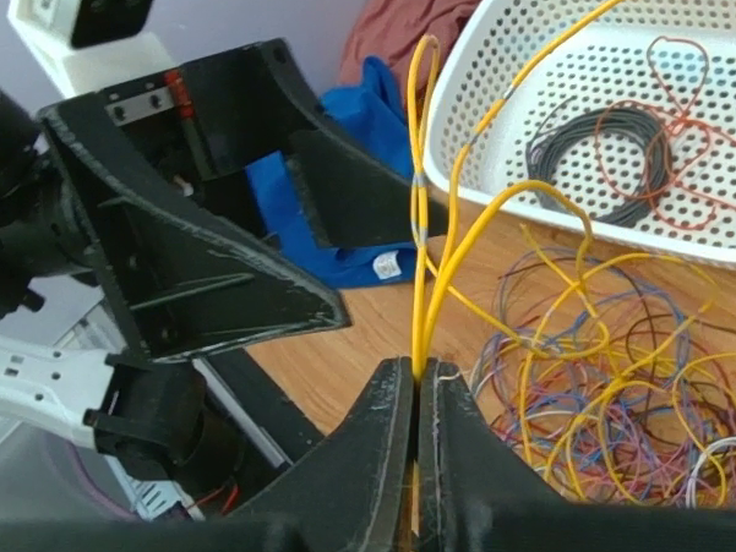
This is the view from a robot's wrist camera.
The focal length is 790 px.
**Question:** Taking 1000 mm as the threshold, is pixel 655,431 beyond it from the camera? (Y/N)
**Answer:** N.

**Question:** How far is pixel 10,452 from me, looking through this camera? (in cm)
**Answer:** 84.5 cm or so.

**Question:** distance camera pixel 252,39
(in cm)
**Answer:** Roughly 86.6 cm from the viewpoint.

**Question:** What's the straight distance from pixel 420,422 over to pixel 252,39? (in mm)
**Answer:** Estimated: 817 mm.

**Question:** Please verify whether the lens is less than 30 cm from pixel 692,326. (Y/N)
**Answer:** N.

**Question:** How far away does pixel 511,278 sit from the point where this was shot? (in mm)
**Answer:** I'd estimate 666 mm.

